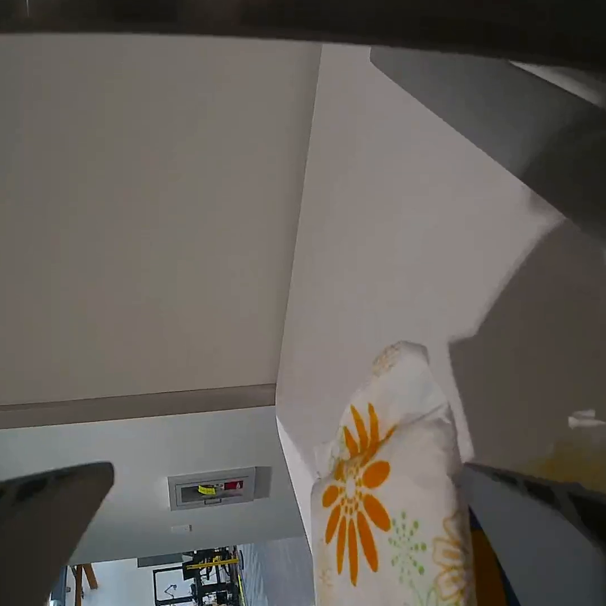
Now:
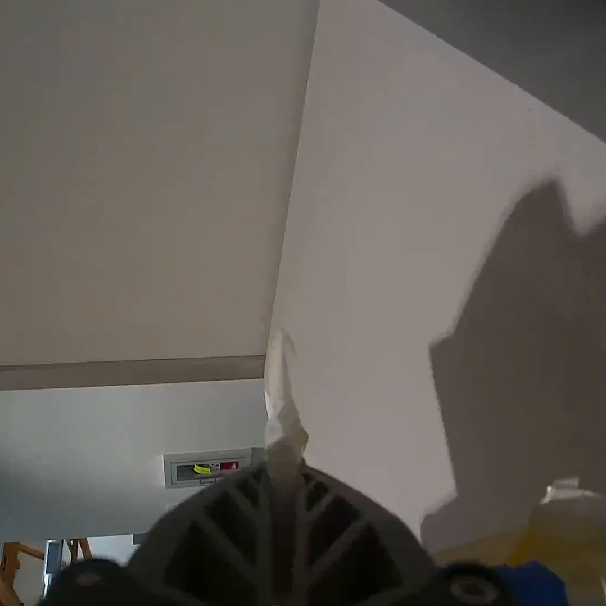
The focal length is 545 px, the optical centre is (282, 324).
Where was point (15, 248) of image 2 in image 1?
[38, 296]
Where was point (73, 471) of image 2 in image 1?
hidden
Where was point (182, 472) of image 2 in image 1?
[187, 494]
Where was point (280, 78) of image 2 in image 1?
[285, 130]
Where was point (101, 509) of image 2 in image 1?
[108, 537]
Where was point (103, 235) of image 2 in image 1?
[122, 281]
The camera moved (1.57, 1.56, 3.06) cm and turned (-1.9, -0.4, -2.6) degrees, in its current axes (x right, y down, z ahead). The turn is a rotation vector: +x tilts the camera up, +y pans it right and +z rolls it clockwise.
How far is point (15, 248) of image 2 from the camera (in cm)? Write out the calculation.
Same point in image 1: (38, 296)
Lens distortion: too large to triangulate
Estimated depth ≈ 50.2 cm
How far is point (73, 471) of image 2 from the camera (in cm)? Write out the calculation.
Same point in image 1: hidden, so can't triangulate
Estimated depth ≈ 325.6 cm
